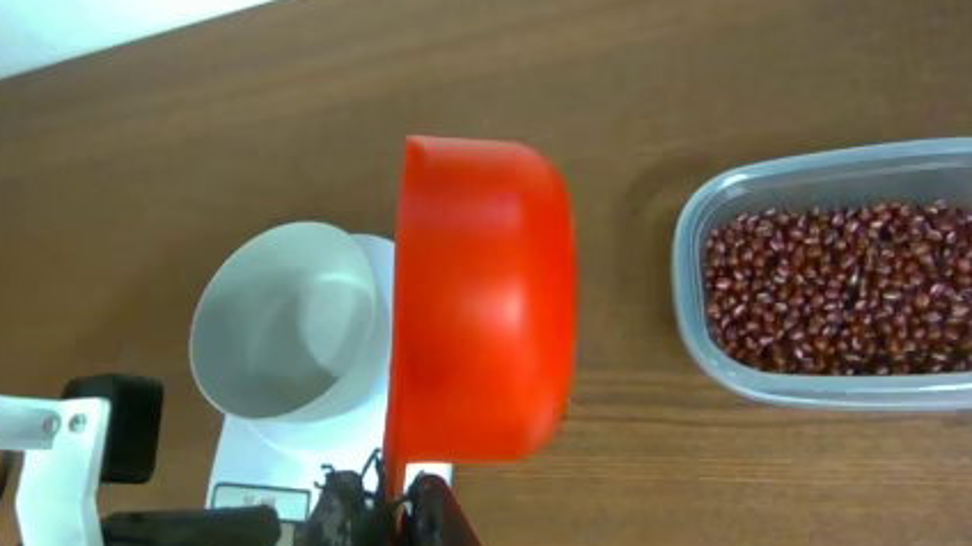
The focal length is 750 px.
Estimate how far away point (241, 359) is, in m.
0.450
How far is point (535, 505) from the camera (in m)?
0.396
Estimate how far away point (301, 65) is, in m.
0.650
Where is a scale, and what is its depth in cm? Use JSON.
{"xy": [271, 459], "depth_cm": 44.6}
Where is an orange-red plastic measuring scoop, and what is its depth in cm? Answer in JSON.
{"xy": [484, 223], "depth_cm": 9.6}
